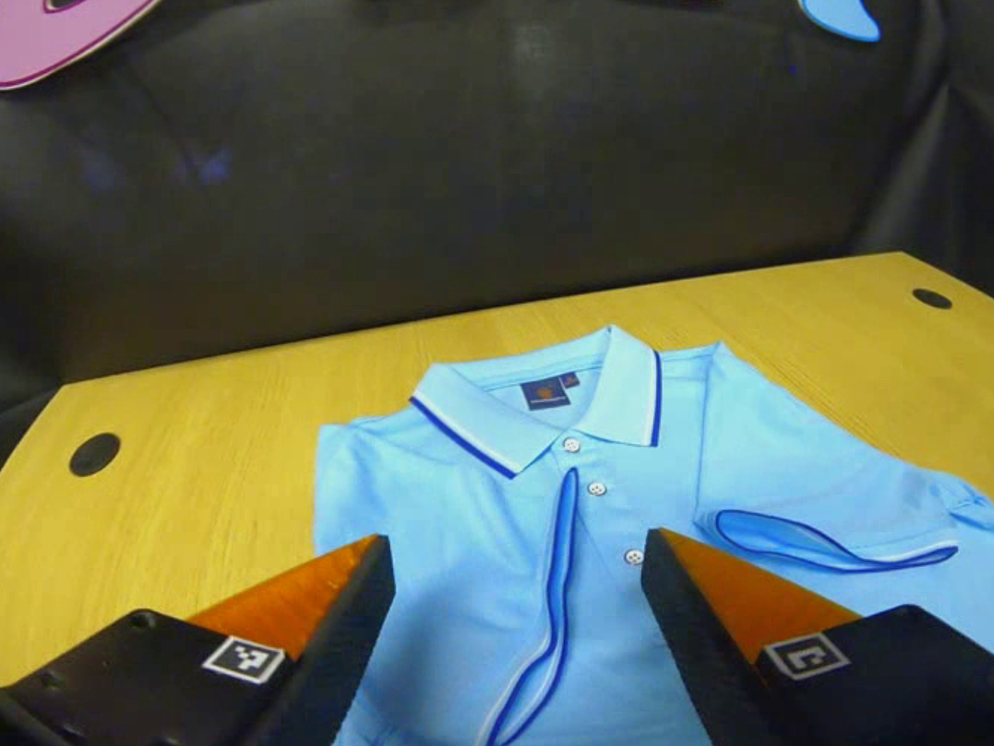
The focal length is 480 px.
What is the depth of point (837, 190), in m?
0.441
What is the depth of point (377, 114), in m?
0.291
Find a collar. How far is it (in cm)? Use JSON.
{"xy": [491, 428], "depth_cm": 27.1}
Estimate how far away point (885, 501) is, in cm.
18.0
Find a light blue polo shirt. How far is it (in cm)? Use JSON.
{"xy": [523, 507], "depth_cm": 22.2}
